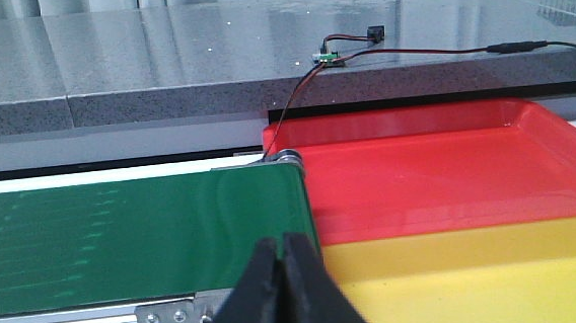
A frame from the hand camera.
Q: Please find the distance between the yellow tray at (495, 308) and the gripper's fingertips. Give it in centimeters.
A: 28.7
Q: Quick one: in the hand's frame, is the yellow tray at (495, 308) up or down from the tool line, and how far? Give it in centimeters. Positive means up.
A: -16.1
